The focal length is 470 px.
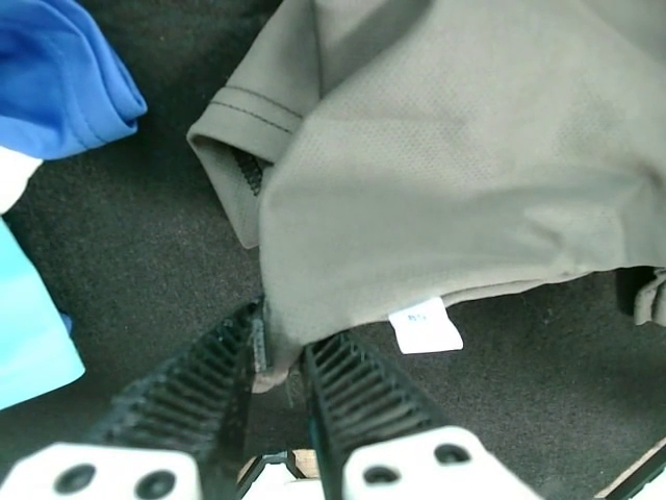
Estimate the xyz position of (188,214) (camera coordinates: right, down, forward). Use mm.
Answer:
(-66, -17, 218)

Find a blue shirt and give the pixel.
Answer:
(62, 63)

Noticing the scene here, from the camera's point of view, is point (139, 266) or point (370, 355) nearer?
point (370, 355)

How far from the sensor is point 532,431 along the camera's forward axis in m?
0.243

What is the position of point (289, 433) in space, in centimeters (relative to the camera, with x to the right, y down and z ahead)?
(-2.2, 9.5, 24.5)

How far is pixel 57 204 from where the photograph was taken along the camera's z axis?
0.717 feet

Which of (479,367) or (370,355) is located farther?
(479,367)

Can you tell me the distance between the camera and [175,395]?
8.9 centimetres

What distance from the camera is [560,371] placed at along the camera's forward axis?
0.767 ft

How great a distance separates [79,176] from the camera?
214 mm

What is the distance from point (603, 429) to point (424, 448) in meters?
0.212

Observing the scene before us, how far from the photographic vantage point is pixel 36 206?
0.219 meters

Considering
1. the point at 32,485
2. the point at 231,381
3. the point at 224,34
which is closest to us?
the point at 32,485

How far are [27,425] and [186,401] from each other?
0.757ft

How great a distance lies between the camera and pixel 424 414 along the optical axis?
0.087m

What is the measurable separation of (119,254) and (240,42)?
11.3cm

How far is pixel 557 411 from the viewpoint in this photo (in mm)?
238
